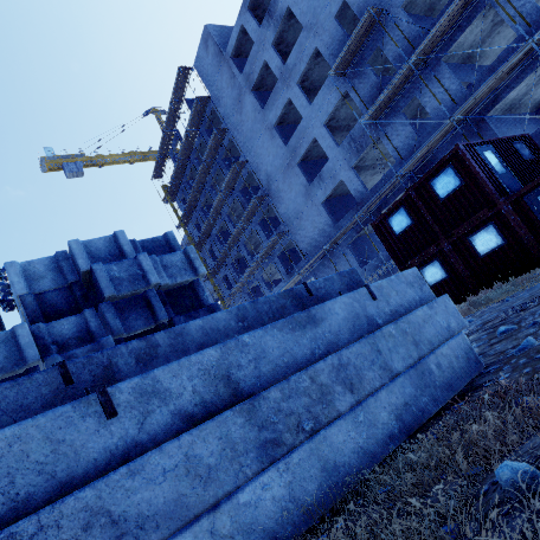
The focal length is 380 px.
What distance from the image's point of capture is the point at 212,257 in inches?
1876

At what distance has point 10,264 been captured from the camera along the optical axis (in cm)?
363

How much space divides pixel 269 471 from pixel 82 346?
2.37 meters

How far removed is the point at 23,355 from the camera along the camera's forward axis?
3.10 metres

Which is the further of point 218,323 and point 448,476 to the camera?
point 218,323

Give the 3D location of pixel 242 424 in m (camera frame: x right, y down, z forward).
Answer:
(-0.16, 0.87, 2.04)

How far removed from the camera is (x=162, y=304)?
160 inches

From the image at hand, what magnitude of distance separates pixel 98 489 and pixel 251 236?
40712mm

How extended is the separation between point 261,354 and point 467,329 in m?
5.90

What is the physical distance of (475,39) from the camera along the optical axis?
75.6 feet

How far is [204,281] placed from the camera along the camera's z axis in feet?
154

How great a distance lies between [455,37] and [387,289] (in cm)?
2302

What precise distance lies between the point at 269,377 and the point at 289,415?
0.87 ft

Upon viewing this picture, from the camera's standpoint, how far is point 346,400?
2502mm

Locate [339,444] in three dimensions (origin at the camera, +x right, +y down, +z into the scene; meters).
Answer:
(0.43, 1.10, 2.29)

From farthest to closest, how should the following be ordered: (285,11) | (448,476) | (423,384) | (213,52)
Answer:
(213,52)
(285,11)
(423,384)
(448,476)

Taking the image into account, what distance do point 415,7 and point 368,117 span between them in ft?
21.6

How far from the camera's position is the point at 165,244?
4.66 meters

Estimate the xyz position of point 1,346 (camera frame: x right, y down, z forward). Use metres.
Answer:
(-2.30, 0.66, 3.10)

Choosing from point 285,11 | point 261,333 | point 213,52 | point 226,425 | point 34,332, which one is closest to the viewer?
point 226,425

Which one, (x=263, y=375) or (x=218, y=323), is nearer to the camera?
(x=263, y=375)

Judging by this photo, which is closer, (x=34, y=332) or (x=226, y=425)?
(x=226, y=425)

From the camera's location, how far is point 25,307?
350cm
